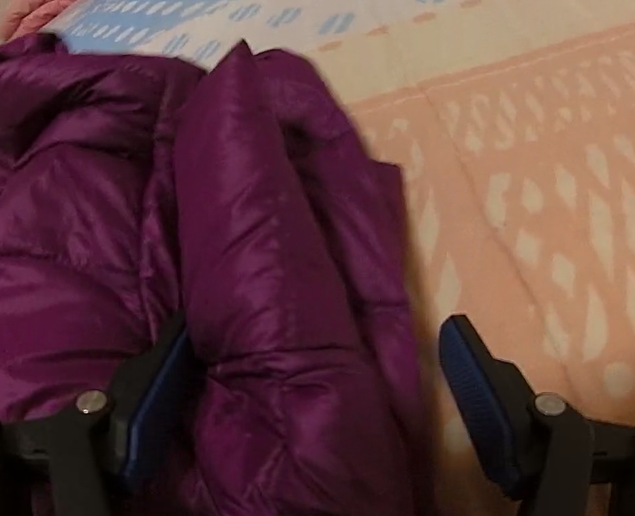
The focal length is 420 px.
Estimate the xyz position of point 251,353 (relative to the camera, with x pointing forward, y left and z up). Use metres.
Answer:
(0.092, 0.015, -0.022)

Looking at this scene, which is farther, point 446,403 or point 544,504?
point 446,403

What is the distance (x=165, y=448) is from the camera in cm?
7.9

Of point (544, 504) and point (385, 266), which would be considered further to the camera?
point (385, 266)

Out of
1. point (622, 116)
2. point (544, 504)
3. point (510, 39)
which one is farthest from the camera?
point (510, 39)

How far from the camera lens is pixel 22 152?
0.145 m

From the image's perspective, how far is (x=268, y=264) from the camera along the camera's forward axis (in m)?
0.099

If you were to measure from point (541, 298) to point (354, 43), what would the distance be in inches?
7.25

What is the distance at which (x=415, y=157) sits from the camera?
16.0cm

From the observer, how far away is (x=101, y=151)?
0.140 meters

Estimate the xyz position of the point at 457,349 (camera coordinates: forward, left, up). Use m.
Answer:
(0.096, -0.034, -0.023)

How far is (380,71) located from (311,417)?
0.586 feet

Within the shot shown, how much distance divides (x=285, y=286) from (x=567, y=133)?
12.5cm

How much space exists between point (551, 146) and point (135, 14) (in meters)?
0.549

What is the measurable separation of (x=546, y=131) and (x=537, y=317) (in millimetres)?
79

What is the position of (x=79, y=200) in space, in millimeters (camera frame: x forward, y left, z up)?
(127, 83, 18)

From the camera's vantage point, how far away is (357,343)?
9.6 cm

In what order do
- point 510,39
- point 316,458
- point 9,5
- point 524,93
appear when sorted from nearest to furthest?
point 316,458 < point 524,93 < point 510,39 < point 9,5

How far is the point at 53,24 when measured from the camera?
0.816m

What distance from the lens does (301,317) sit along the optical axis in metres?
0.093

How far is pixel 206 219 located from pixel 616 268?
0.401 feet

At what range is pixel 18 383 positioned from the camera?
9.0cm

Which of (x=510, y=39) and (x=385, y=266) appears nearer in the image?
(x=385, y=266)
